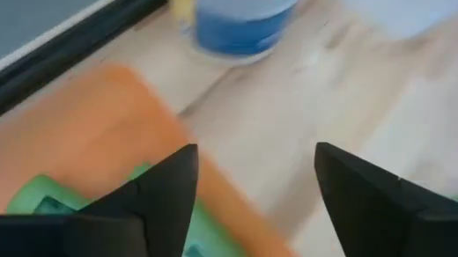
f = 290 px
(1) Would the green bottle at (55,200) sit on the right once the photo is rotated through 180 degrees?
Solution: yes
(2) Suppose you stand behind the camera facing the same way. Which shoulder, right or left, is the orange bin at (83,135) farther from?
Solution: right
